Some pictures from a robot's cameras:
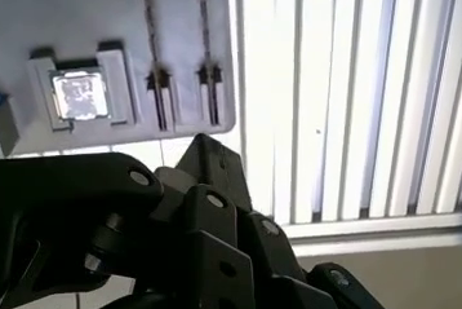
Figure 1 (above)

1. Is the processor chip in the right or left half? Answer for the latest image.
left
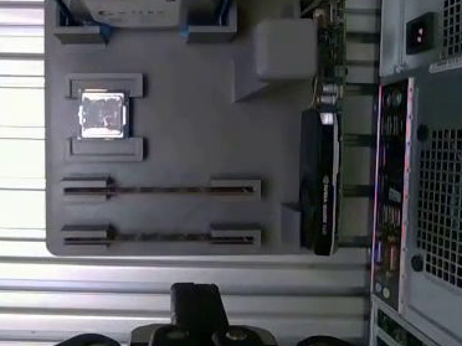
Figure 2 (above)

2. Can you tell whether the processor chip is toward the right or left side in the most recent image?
left
